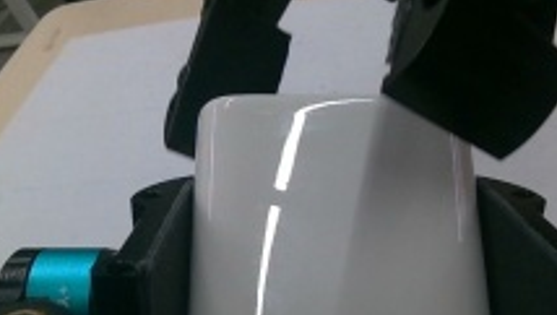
greater camera distance (the spot at [35, 232], the spot at [264, 113]) = the spot at [35, 232]
range the spot at [225, 144] to the spot at [292, 238] = 1.8 centimetres
the spot at [540, 266] camera distance = 6.9 centimetres
the spot at [225, 144] distance from lens = 8.8 centimetres
lens-to-spot at [308, 277] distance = 7.8 centimetres
the spot at [11, 123] compared to the spot at [292, 238], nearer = the spot at [292, 238]
